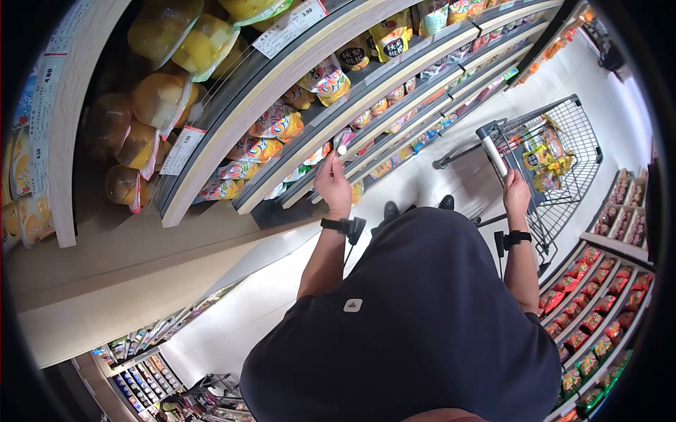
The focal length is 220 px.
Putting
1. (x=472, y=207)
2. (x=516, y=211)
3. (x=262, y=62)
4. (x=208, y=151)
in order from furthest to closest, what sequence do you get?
1. (x=472, y=207)
2. (x=516, y=211)
3. (x=208, y=151)
4. (x=262, y=62)

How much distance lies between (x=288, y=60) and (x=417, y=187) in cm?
136.2

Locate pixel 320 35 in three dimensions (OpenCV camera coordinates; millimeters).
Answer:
(-13, -206, 189)

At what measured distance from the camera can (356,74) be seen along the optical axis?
398 mm

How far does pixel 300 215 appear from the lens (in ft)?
4.00

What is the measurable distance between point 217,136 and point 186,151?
0.214 ft

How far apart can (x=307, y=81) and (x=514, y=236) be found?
582mm

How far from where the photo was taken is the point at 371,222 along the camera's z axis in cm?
149.6

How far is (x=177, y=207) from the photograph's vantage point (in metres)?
0.30

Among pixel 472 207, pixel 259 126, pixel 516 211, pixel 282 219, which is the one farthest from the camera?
pixel 472 207

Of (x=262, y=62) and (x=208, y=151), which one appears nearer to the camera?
(x=262, y=62)

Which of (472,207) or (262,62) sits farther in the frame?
(472,207)

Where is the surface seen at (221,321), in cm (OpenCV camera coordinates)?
(-129.4, 127.4, 207.6)

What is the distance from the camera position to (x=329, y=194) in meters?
0.51

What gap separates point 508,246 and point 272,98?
1.997 feet

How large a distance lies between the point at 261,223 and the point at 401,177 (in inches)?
38.90

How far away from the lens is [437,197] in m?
1.37

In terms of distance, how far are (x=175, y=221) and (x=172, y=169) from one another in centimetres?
11.5

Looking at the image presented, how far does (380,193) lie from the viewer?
1.49 m

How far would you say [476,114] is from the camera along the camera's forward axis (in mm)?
1115

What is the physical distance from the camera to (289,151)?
46.5 cm

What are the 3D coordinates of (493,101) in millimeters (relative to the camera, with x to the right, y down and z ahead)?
(1153, -792, 1076)

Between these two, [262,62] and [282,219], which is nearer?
[262,62]
